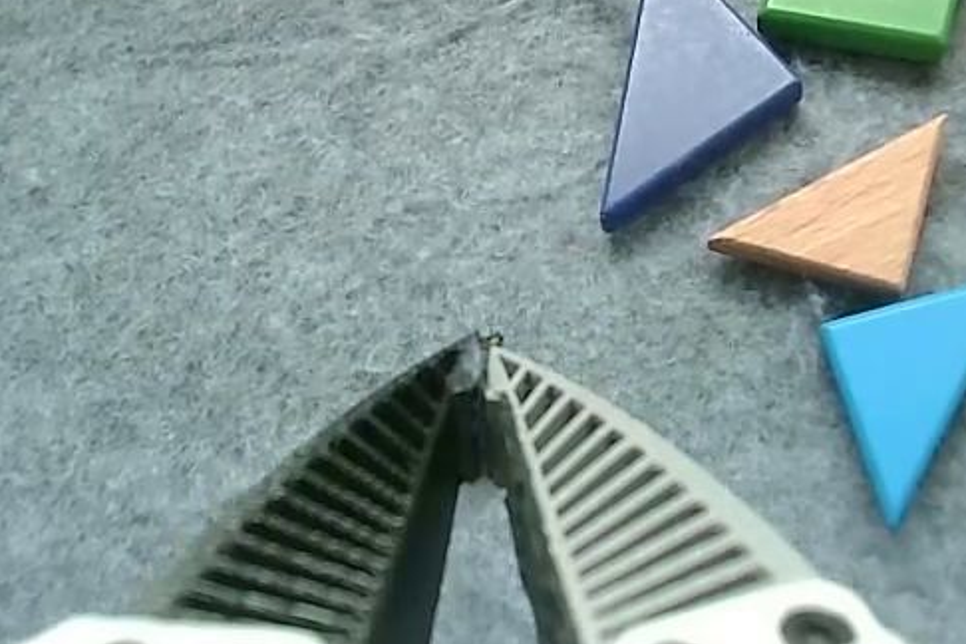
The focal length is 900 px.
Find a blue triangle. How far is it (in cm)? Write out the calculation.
Location: (704, 86)
Opposite edges: (626, 82), (785, 112)
Span in pixels = √((785 − 626)² + (112 − 82)²) = 162 px
True span ≈ 3.1 cm
Distance = focal length × true span ÷ span in pixels = 900 × 3.1 ÷ 162 = 17.2 cm
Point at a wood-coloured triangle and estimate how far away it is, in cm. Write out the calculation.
Location: (845, 229)
Opposite edges: (825, 177), (883, 288)
Span in pixels = √((883 − 825)² + (288 − 177)²) = 125 px
True span ≈ 2.2 cm
Distance = focal length × true span ÷ span in pixels = 900 × 2.2 ÷ 125 = 15.8 cm
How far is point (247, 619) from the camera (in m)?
0.078
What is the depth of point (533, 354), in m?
0.172
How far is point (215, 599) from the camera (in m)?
0.080
